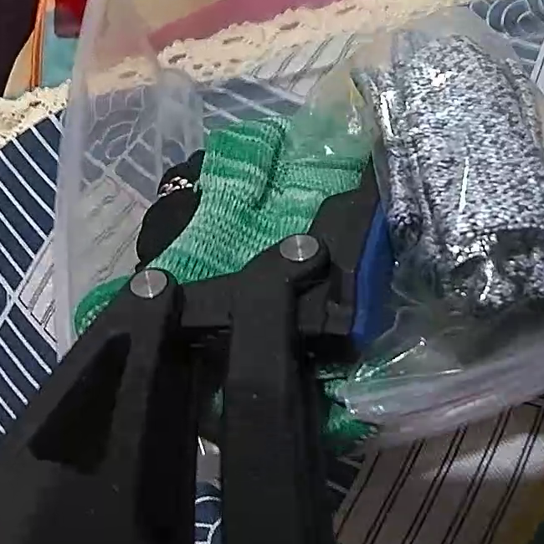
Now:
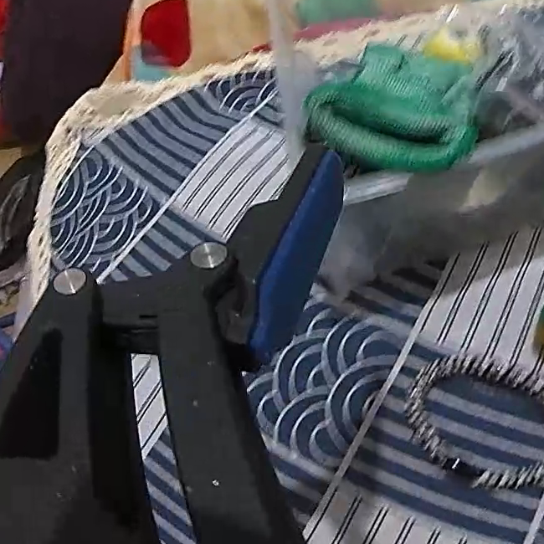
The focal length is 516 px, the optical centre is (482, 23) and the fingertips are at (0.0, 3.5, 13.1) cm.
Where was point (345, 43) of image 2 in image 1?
[252, 41]
